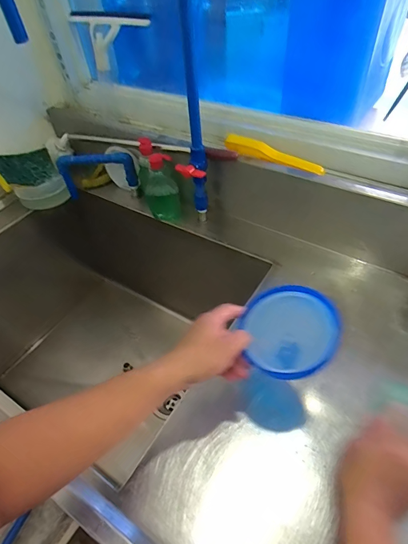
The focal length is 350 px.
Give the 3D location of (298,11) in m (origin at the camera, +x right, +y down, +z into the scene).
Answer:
(0.170, -0.470, 0.623)

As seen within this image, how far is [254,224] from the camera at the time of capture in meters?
0.800

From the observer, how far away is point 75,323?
1094 millimetres

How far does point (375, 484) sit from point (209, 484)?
0.198 meters

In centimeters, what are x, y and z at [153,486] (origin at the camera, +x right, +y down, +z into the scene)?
(-6.5, 27.6, 44.6)

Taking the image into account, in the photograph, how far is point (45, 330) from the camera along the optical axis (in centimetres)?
103.2

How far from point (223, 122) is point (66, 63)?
47.3 centimetres

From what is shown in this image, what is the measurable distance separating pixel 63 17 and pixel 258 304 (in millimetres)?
865

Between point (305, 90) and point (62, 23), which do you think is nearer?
point (305, 90)

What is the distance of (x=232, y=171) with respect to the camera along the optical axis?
28.71 inches

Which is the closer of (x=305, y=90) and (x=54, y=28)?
(x=305, y=90)

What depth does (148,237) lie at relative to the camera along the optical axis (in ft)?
3.568

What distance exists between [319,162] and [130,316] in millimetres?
787

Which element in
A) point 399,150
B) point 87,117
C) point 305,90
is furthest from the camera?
point 87,117

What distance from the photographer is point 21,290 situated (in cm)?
92.2

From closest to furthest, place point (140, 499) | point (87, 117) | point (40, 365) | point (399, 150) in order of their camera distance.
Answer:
point (140, 499) → point (399, 150) → point (87, 117) → point (40, 365)

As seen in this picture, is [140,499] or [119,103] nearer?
[140,499]

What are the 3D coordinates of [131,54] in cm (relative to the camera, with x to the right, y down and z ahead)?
(-20.1, -60.5, 96.1)

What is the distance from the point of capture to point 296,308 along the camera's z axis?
444 millimetres

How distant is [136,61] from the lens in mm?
989

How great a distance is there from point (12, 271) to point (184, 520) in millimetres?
712

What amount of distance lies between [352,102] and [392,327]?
441 millimetres

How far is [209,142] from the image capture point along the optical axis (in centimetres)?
79.4
